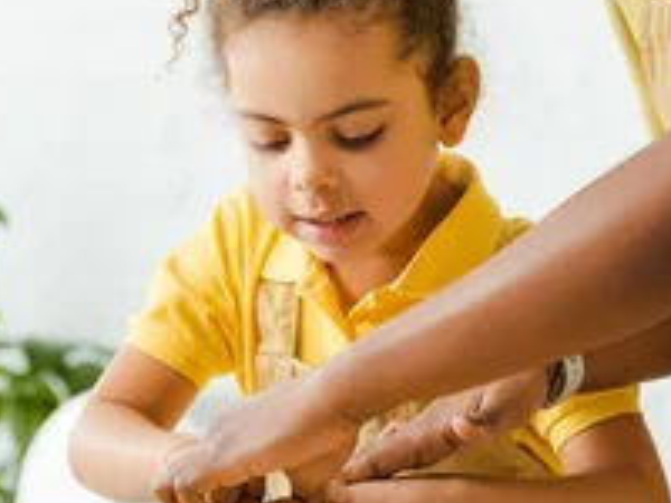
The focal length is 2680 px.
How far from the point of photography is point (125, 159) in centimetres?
354

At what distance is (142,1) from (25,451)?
63cm

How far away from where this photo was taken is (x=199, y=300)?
1.62 metres

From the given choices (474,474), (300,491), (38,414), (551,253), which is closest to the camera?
(551,253)

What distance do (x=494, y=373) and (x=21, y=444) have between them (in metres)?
2.39

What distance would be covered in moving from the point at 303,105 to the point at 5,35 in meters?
2.26

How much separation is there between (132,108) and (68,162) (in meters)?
0.11

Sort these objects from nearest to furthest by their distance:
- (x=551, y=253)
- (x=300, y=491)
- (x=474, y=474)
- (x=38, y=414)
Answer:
(x=551, y=253), (x=300, y=491), (x=474, y=474), (x=38, y=414)

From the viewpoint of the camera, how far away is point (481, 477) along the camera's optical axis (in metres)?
1.48

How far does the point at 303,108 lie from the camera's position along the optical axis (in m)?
1.42

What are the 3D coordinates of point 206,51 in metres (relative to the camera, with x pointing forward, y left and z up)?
(1.55, 0.07, 0.12)

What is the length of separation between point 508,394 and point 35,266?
7.53 ft

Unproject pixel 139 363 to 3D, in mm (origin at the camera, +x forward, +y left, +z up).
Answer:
(1629, 119, -68)

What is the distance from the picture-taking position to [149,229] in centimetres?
352

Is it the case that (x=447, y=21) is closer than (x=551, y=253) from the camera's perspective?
No

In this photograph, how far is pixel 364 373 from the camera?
1037 mm

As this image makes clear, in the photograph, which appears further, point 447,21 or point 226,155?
point 226,155

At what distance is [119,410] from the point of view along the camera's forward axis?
5.28ft

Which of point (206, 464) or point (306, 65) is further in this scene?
point (306, 65)

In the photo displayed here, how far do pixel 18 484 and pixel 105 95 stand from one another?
0.58 m

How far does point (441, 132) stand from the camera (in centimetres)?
152

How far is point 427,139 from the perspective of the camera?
4.91ft

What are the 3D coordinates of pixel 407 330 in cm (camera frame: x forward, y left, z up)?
(103, -3, -3)
